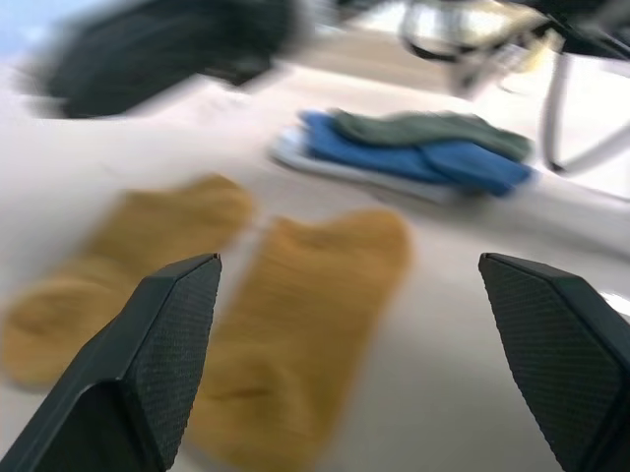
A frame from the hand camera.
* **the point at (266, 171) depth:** 32 cm
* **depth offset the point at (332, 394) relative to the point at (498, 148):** -16 cm
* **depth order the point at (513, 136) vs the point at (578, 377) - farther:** The point at (513, 136)
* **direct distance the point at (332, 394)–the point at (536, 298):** 11 cm
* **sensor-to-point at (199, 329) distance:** 8 cm
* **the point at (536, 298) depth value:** 8 cm
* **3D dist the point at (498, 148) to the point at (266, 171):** 20 cm
